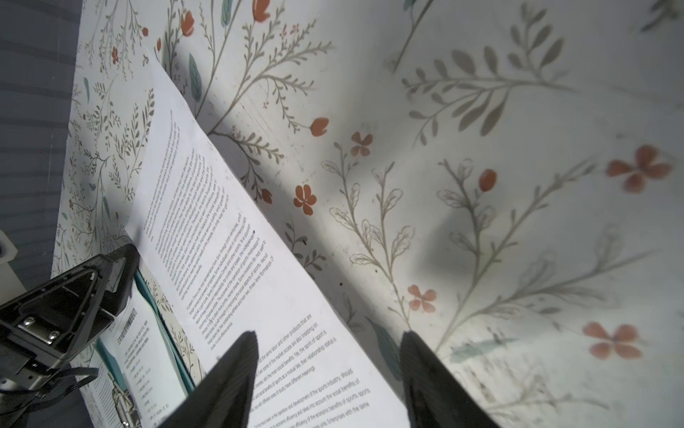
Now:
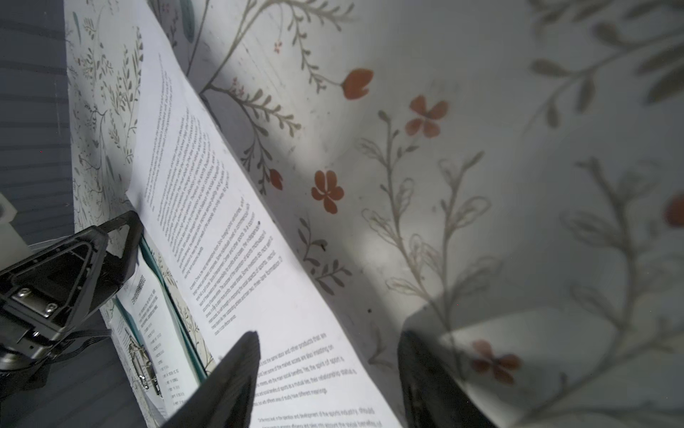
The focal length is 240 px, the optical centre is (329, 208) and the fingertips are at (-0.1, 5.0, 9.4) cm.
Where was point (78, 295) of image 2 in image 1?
[81, 321]
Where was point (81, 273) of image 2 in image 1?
[85, 299]
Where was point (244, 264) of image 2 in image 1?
[241, 271]
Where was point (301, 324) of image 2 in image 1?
[290, 312]
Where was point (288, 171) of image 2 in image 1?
[275, 189]
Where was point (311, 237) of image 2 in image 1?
[295, 236]
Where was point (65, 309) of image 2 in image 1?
[68, 335]
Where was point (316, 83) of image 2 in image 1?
[293, 127]
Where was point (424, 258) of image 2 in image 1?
[372, 235]
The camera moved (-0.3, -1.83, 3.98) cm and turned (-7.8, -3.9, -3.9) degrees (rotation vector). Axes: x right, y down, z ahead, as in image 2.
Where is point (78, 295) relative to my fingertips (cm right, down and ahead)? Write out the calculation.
Same point in image 1: (81, 321)
Lens distortion: small
Corrected for the turn = (81, 321) rotated by (7.8, 3.9, 3.9) degrees = (117, 263)
Parallax in x = 117 − 78 = 39 px
Pixels from centre = 117 − 329 = -212 px
Depth = (focal length × move right − pixels from centre × move ahead) / parallax = (240 × (-0.3) − (-212) × 3.98) / 39 = (-72 − (-843.76)) / 39 = 771.76 / 39 = 19.8 cm
Right of the camera ≈ -20.8 cm
Down from the camera ≈ 6.7 cm
Offset = (right, down, depth) − fingertips = (-20.8, 6.7, 19.8) − (-0.1, 5.0, 9.4) = (-20.7, 1.7, 10.4) cm
Between the fingers? no
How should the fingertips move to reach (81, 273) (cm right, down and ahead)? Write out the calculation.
Same point in image 1: (85, 299)
Lens distortion: small
Corrected for the turn = (85, 299) rotated by (7.8, 3.9, 3.9) degrees = (120, 244)
Parallax in x = 120 − 81 = 39 px
Pixels from centre = 120 − 329 = -209 px
Depth = (focal length × move right − pixels from centre × move ahead) / parallax = (240 × (-0.3) − (-209) × 3.98) / 39 = (-72 − (-831.82)) / 39 = 759.82 / 39 = 19.5 cm
Right of the camera ≈ -20.2 cm
Down from the camera ≈ 5.0 cm
Offset = (right, down, depth) − fingertips = (-20.2, 5.0, 19.5) − (-0.1, 5.0, 9.4) = (-20.1, 0.0, 10.1) cm
Between the fingers? no
